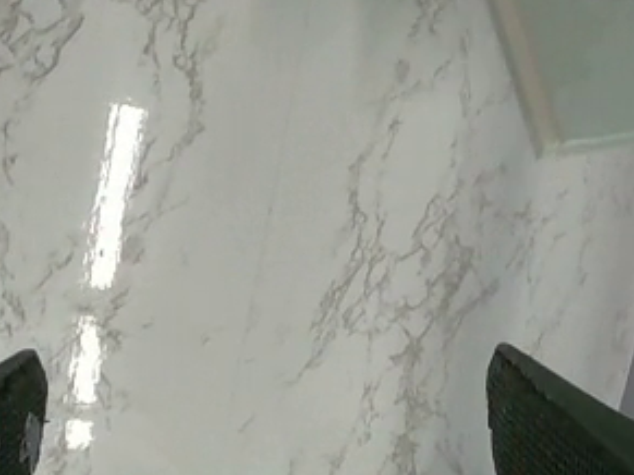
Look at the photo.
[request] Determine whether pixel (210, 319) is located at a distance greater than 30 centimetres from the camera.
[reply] Yes.
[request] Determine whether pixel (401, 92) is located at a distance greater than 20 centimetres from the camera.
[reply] Yes.
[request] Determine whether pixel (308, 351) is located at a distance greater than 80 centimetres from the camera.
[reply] No.
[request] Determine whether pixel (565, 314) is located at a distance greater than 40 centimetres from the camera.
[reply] Yes.
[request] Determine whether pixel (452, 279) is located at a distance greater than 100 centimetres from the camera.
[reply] No.
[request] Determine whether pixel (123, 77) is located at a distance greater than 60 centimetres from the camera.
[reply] No.
